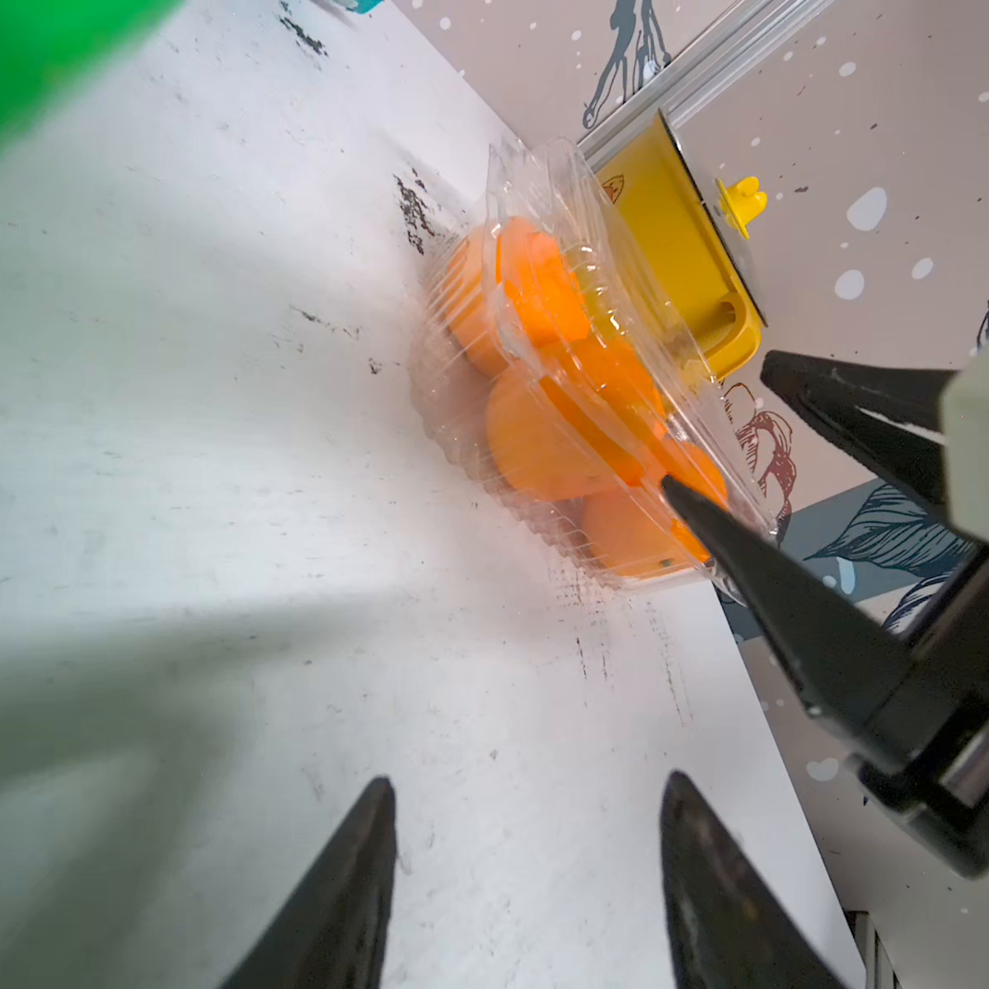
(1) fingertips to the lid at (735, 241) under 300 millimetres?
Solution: No.
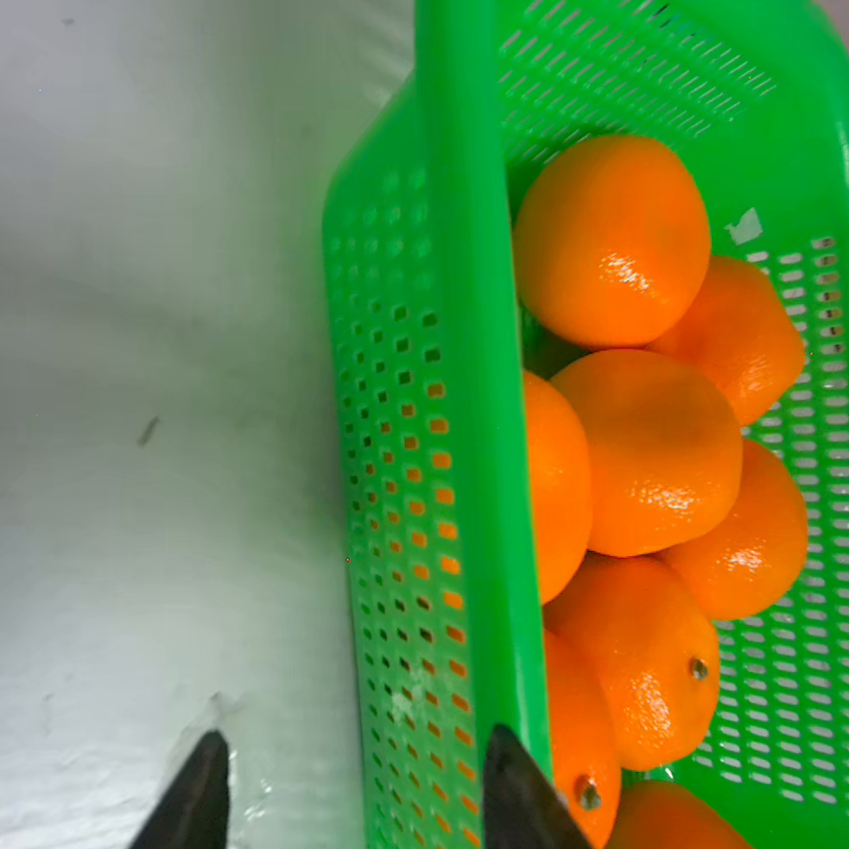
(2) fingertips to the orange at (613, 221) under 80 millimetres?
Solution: No.
